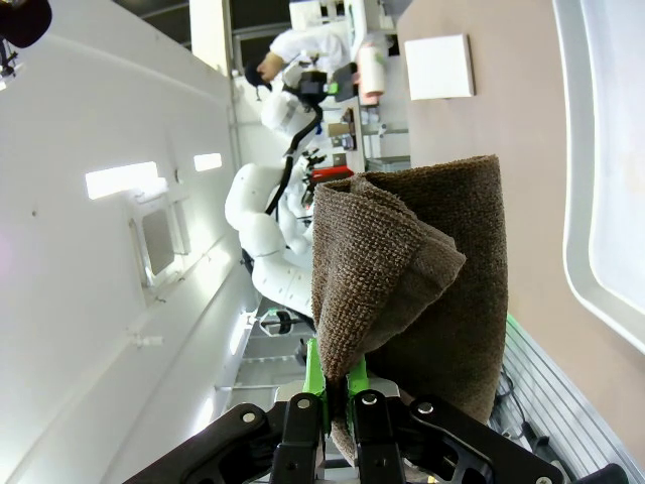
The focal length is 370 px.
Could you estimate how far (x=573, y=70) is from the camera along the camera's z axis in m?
0.250

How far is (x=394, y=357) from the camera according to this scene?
13.4cm

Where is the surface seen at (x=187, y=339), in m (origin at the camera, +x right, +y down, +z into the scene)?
(-1.296, 0.862, 3.322)

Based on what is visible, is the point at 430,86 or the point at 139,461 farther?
the point at 139,461

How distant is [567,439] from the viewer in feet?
1.627

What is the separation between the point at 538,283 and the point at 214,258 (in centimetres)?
423.9

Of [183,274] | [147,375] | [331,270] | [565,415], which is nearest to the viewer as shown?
[331,270]

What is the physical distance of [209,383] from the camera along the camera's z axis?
11.691 feet

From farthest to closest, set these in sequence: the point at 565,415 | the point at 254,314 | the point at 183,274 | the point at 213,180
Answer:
the point at 254,314 > the point at 213,180 > the point at 183,274 > the point at 565,415

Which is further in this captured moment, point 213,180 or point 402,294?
point 213,180

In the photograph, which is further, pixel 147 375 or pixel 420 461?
pixel 147 375

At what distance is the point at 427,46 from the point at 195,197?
12.516ft

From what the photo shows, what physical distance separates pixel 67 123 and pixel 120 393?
1.841 metres

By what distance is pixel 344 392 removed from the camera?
0.116m

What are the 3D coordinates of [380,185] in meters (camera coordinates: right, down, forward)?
(0.020, -0.022, 0.123)

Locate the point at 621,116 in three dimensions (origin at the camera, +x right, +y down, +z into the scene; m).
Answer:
(0.255, -0.114, 0.222)

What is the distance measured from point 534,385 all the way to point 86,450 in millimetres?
2252

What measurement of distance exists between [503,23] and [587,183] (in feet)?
0.855

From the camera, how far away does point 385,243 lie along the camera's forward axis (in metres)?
0.106

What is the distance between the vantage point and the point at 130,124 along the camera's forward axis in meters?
2.718

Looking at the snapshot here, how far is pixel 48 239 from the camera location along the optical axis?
1698 mm

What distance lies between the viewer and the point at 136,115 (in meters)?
2.833

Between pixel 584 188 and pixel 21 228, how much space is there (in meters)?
2.200
